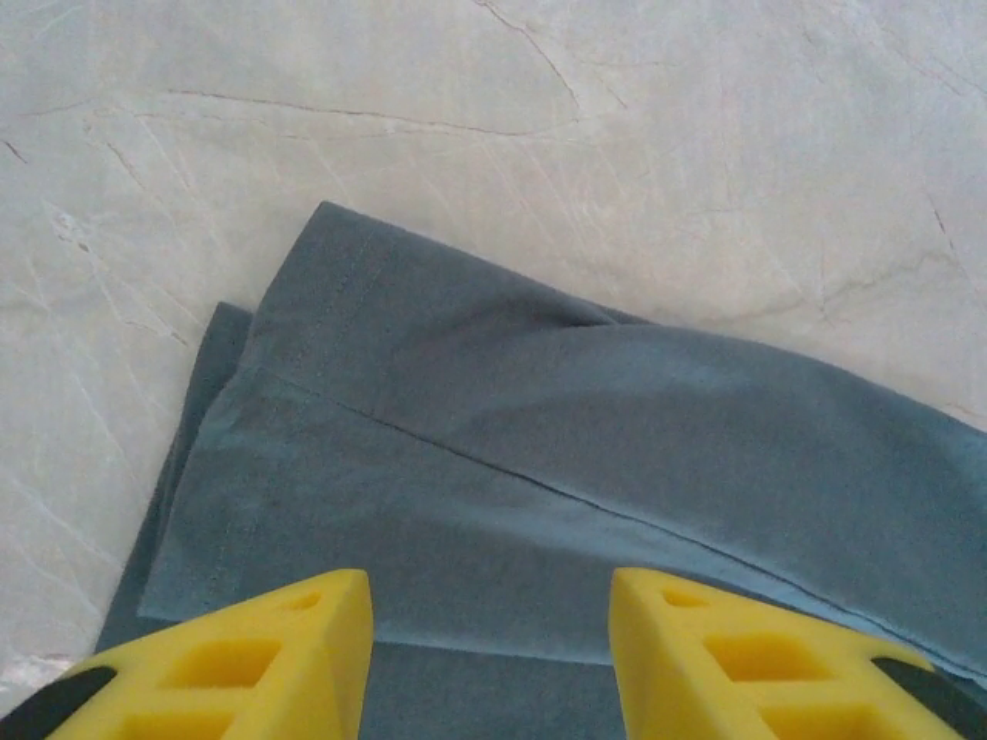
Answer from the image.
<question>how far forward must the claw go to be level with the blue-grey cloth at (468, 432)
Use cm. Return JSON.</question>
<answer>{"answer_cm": 7.9}</answer>
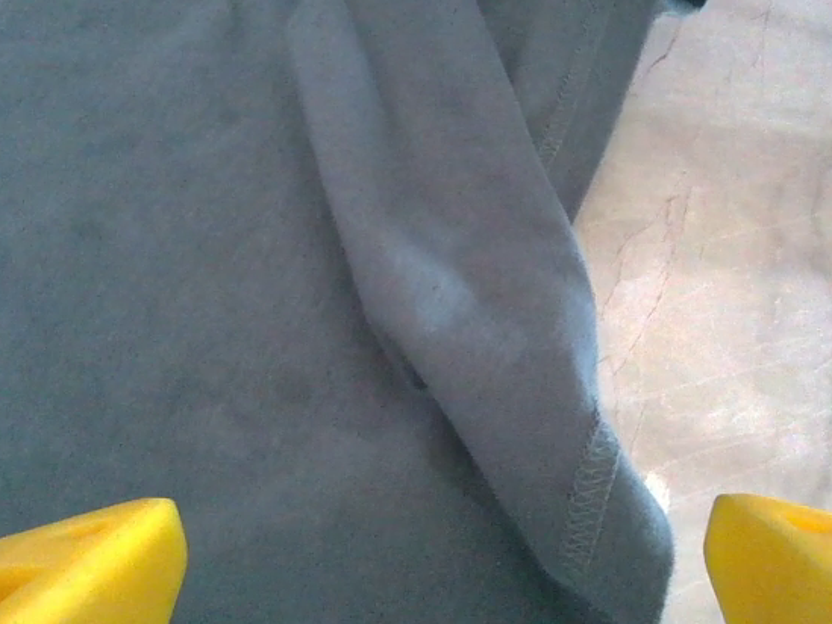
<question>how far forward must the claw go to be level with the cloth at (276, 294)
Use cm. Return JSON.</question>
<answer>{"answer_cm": 8.2}</answer>
